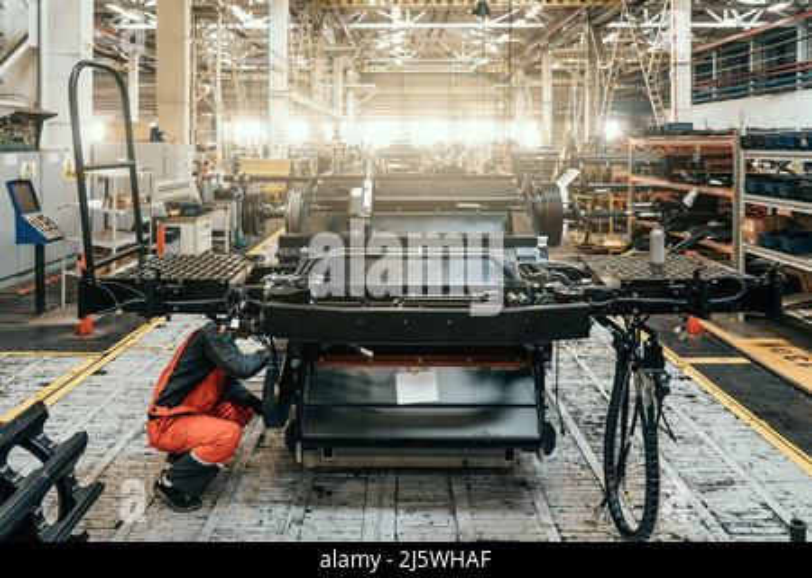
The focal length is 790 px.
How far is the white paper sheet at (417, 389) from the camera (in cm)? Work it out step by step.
Opposite edges: (395, 387), (438, 387)
Real span ≈ 21.5 cm
Span in pixels = 438 - 395 = 43 px
Depth = focal length · real span / span in pixels = 790 · 21.5 / 43 = 395.0 cm
